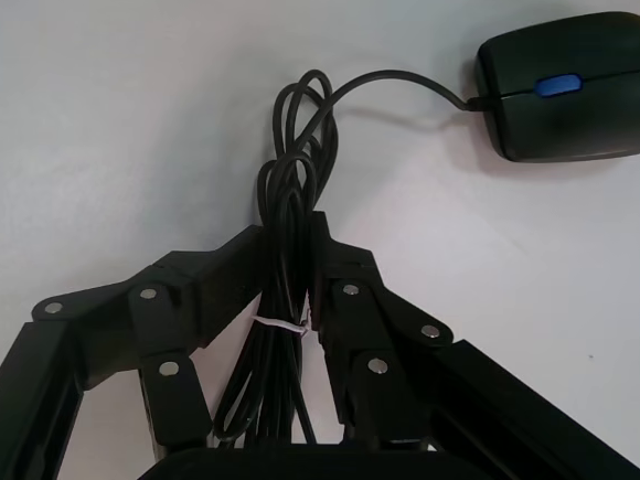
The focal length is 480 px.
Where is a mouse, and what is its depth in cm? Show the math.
Position in the image: (585, 88)
Edge pixels: (575, 17), (595, 158)
Size in the image = √((595 - 575)² + (158 - 17)²) = 142 px
Actual size ≈ 5.8 cm
Distance = focal length × actual size / size in the image = 480 × 5.8 / 142 = 19.6 cm
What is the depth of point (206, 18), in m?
0.188
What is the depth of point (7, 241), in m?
0.163
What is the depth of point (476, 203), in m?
0.209
